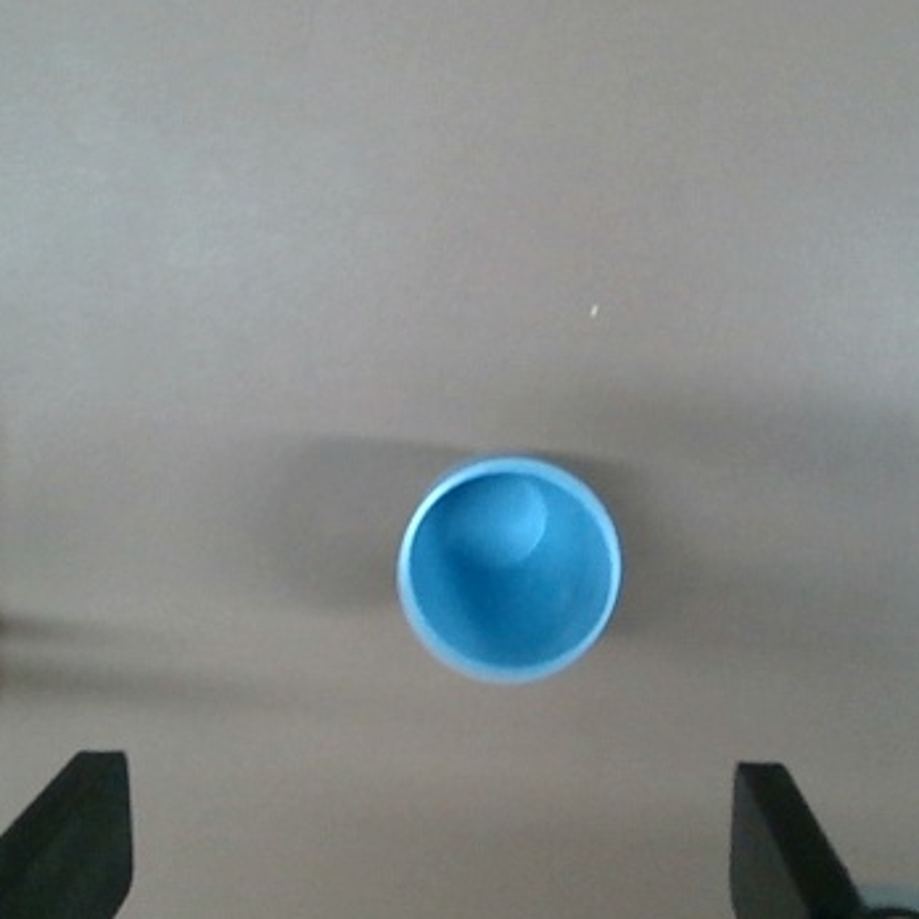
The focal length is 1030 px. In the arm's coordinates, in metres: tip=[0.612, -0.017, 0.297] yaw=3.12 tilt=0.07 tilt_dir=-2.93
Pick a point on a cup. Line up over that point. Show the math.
Cup: pixel (508, 571)
Spot straight below the gripper: (429, 541)
Error right in the picture ≈ 0.036 m
Error up in the picture ≈ -0.023 m
Picture right, in the arm's axes = (cos(yaw), sin(yaw)) = (cos(3.12), sin(3.12)) = (-1.000, 0.022)
Picture up, in the arm's axes = (-sin(yaw), cos(yaw)) = (-0.022, -1.000)
Move = error right * picture right + error up * picture up = 0.036 * (-1.000, 0.022) + (-0.023) * (-0.022, -1.000) = (-0.035, 0.024) m
Goal = tip + move = (0.612, -0.017) + (-0.035, 0.024) = (0.577, 0.007) m
Distance to move = sqrt((-0.035)^2 + 0.024^2) = 0.042 m
Lined up already (within 0.02 m)? 0.042 >= 0.02, so no
